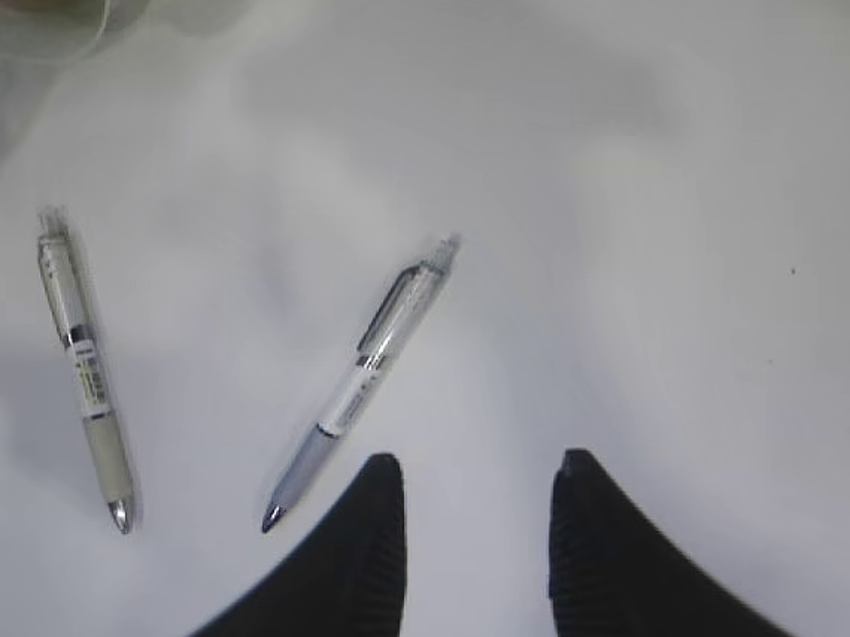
How far does the arm still need to advance before the fingertips are even with the pen @ (412,294)? No need to be exact. Write numbers in words.
Answer: seven inches
